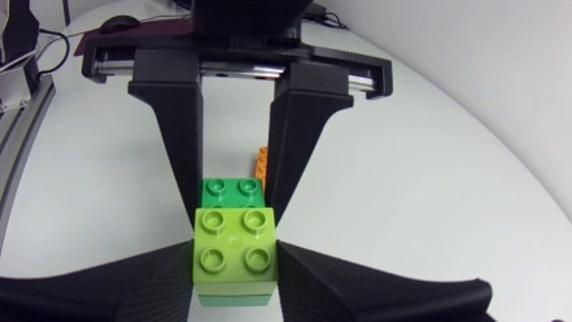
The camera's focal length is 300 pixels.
the lime brick located at (235, 251) z-depth - 11.2 cm
the spot at pixel (202, 49) distance from lens - 12.1 cm
depth to the spot at pixel (270, 86) - 50.9 cm
further back: the spot at pixel (25, 35) or the dark green brick located at (231, 191) - the spot at pixel (25, 35)
the spot at pixel (479, 251)-to-spot at pixel (492, 208) depth gap - 6.6 cm
camera range to the spot at pixel (245, 291) - 11.4 cm
the spot at pixel (323, 44) z-depth - 77.2 cm
